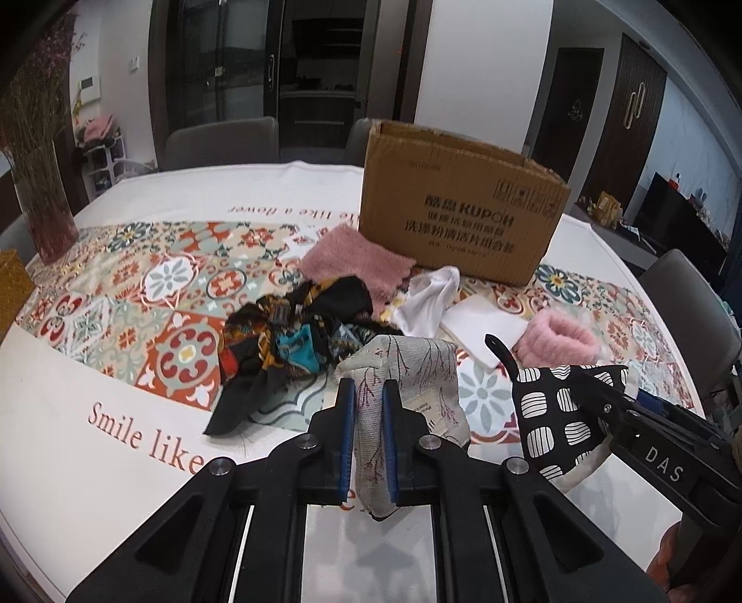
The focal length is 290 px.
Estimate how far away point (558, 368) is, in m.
0.15
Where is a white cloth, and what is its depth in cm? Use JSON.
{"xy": [475, 317], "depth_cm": 29.0}
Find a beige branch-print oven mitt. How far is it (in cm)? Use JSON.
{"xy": [423, 365], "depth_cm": 14.9}
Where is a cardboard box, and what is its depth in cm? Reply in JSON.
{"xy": [444, 200], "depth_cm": 27.4}
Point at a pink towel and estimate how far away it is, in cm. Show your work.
Pixel: (341, 252)
Edge pixels: (316, 243), (396, 289)
Size in the image = √((396 − 316)² + (289 − 243)²) = 92 px
True size ≈ 10.0 cm
Depth = focal length × true size ÷ size in the image = 290 × 10.0 ÷ 92 = 31.5 cm
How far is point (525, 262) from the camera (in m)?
0.31
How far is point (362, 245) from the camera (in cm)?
30.4
